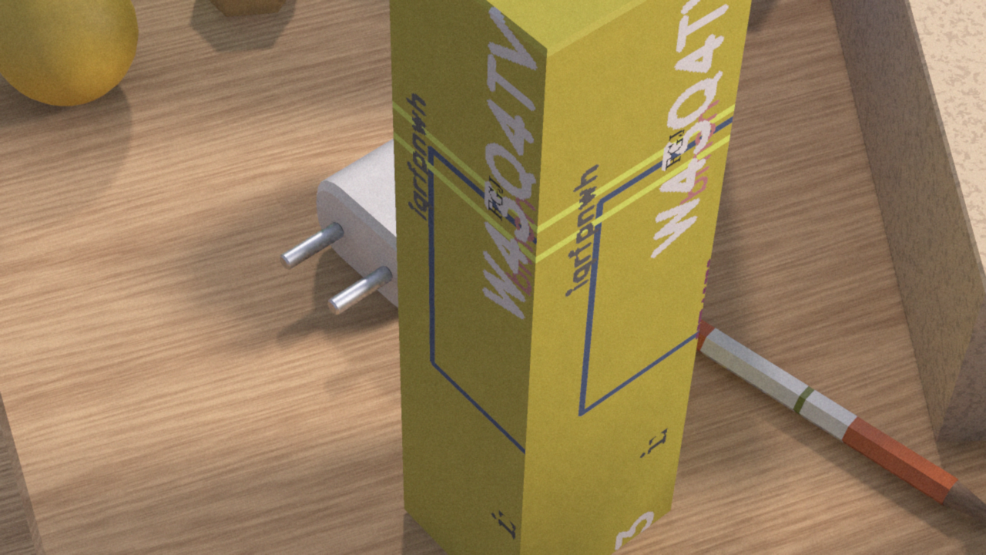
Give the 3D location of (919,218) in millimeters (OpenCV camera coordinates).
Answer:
(104, -14, 466)

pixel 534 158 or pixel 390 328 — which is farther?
pixel 390 328

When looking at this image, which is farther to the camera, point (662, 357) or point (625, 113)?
point (662, 357)

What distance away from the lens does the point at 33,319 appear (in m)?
0.475

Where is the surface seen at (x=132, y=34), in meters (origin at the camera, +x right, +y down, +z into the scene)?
(-0.096, -0.065, 0.511)

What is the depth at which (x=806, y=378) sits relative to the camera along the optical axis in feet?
1.535

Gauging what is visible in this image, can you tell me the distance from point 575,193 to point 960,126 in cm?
15.6

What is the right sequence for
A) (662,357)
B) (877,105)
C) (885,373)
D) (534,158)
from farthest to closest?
1. (877,105)
2. (885,373)
3. (662,357)
4. (534,158)

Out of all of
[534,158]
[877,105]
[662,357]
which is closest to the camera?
[534,158]

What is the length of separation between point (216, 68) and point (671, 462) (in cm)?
19.0

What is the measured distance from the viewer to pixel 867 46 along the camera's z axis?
20.28 inches

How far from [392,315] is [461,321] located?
115 mm

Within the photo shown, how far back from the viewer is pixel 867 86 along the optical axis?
1.693ft

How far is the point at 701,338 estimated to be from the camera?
1.533 ft

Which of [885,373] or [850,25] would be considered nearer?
[885,373]

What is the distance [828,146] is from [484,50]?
23.2 cm

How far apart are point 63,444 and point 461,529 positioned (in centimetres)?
10.1

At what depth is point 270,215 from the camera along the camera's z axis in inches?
19.67

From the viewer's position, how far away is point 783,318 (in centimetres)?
48.0

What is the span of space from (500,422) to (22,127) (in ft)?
0.675

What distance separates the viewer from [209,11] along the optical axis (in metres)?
0.551

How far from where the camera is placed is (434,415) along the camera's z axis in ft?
1.307

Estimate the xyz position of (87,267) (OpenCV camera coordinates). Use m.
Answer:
(-0.103, -0.002, 0.487)
